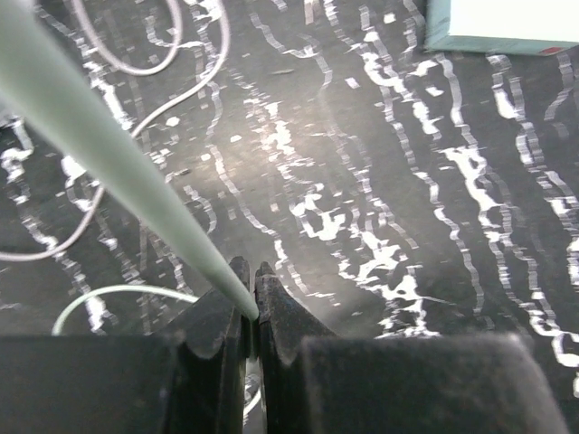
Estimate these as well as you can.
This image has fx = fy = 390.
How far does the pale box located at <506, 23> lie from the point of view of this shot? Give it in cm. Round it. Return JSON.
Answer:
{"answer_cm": 30}
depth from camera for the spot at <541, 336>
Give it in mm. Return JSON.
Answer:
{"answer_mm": 362}
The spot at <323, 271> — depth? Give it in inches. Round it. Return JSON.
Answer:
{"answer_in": 13}
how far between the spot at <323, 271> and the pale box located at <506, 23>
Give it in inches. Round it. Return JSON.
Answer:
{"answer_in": 9}
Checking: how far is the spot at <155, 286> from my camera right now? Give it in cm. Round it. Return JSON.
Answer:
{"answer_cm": 29}
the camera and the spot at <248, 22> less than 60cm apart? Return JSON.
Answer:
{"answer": true}
